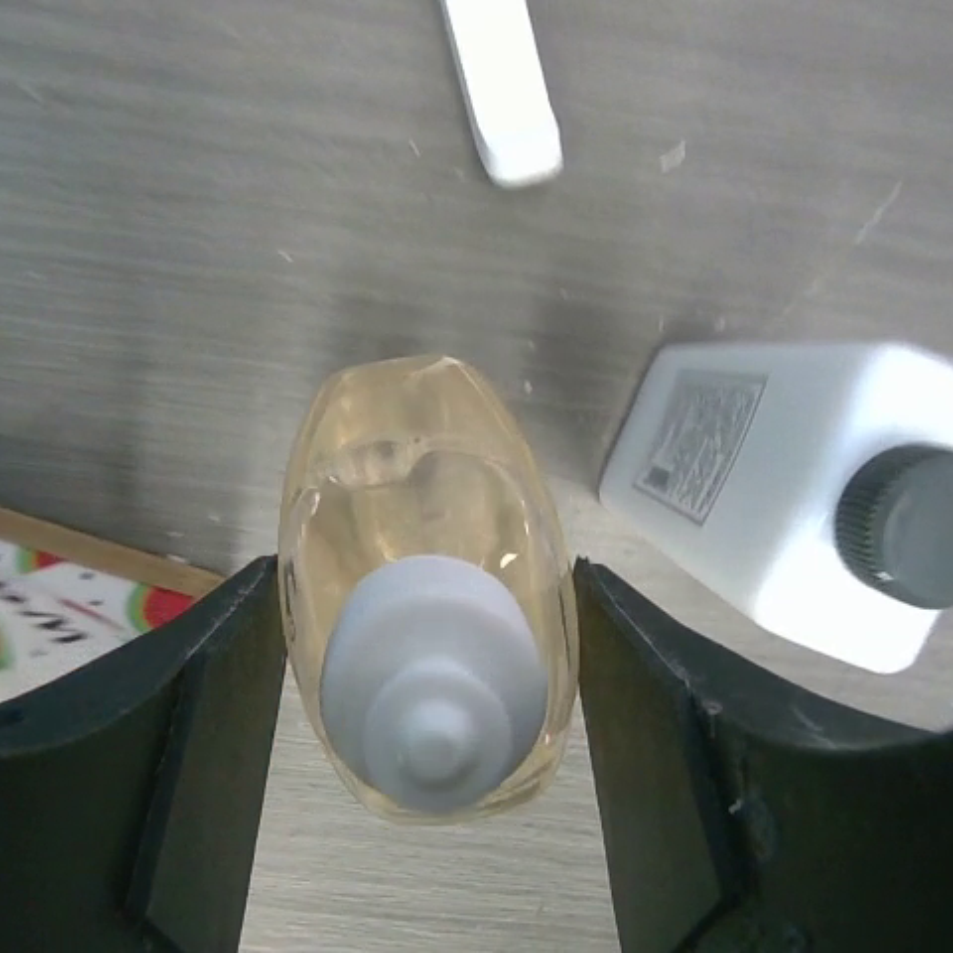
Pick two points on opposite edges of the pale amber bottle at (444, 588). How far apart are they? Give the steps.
Real span ≈ 5.0 cm
Edge pixels: (283, 605), (570, 575)
Apparent span = √((570 - 283)² + (605 - 575)²) = 289 px
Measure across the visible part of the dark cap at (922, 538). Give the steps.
Real span ≈ 3.3 cm
Edge pixels: (902, 601), (952, 450)
Apparent span = √((952 - 902)² + (601 - 450)²) = 159 px
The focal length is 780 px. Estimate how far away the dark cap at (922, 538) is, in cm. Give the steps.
Depth = focal length × real span / apparent span = 780 × 3.3 / 159 = 16.2 cm
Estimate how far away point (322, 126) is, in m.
0.312
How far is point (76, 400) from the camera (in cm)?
32.5
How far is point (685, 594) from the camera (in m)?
0.352
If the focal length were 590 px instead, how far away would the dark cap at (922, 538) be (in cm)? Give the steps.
Depth = focal length × real span / apparent span = 590 × 3.3 / 159 = 12.2 cm
